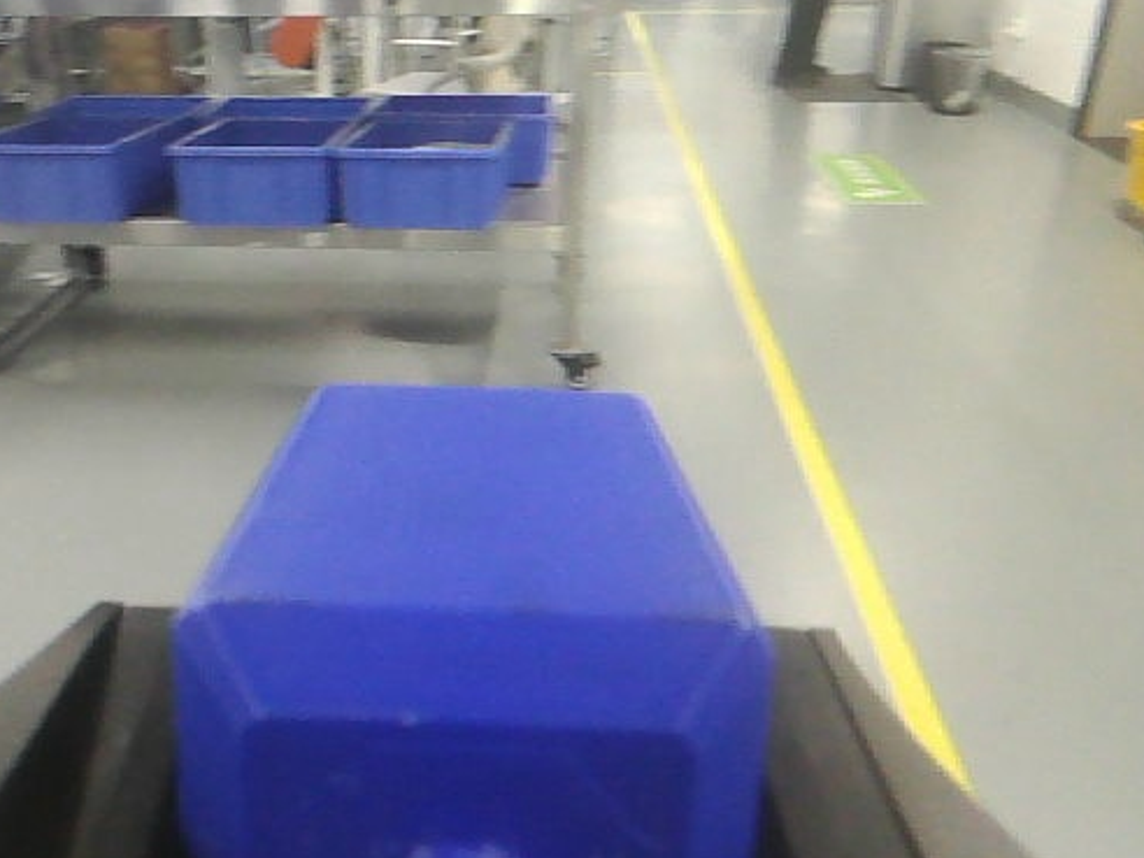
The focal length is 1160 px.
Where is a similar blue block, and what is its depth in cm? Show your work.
Location: (470, 647)
Endpoints: (177, 714), (765, 730)
Apparent size = √((765 − 177)² + (730 − 714)²) = 588 px
Real size ≈ 4.2 cm
Depth = focal length × real size ÷ apparent size = 1160 × 4.2 ÷ 588 = 8.3 cm
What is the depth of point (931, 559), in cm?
201.6
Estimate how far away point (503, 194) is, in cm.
262.3
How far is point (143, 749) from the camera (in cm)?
9.2
